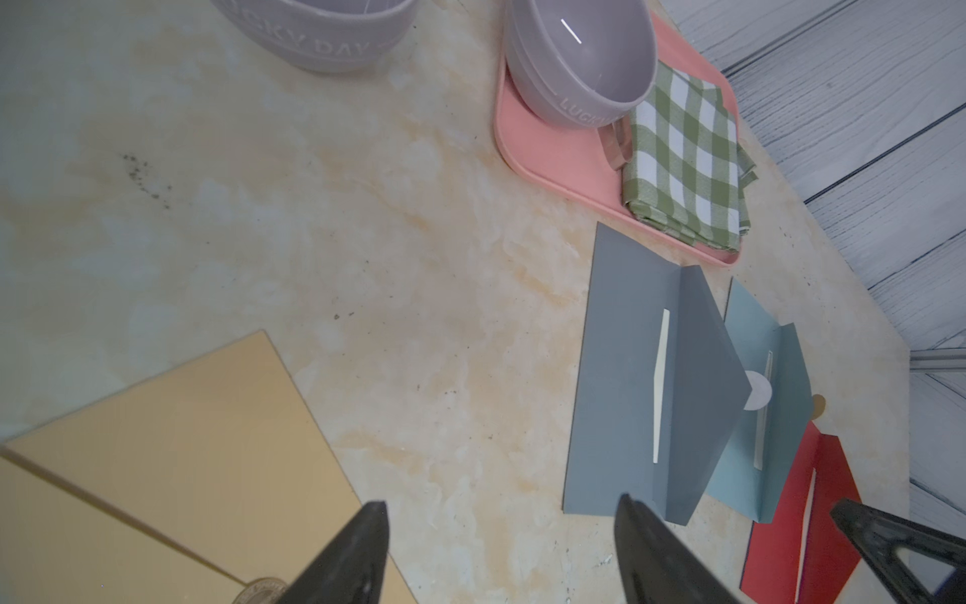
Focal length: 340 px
> Should the TCP slide left or right to align with the envelope located at <176, 494>?
a) right
b) left
b
> how far is the envelope located at <176, 494> in front of gripper along the direction its pointing
a) 1.5 in
b) 2.6 in
a
